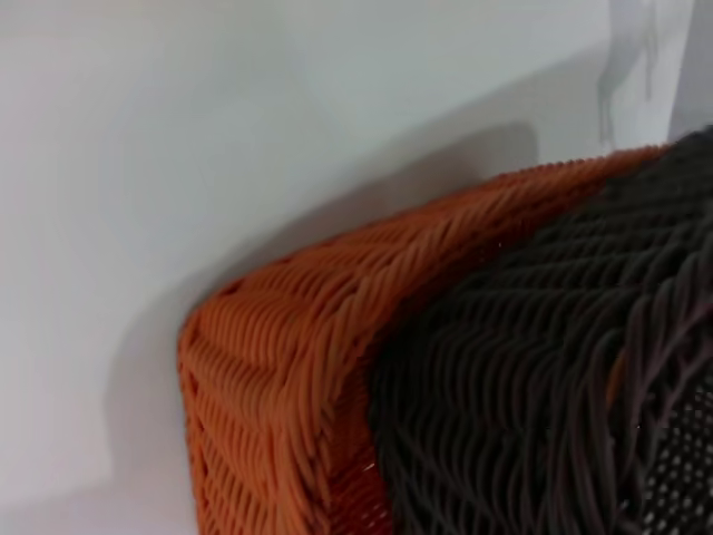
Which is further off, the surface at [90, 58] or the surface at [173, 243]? the surface at [173, 243]
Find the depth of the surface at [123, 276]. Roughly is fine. about 250 mm
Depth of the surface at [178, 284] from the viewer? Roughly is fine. about 268 mm
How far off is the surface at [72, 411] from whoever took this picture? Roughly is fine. about 254 mm
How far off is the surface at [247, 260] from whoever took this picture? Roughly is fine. about 287 mm
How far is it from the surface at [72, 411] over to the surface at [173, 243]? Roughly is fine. about 72 mm
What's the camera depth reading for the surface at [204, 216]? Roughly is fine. about 265 mm
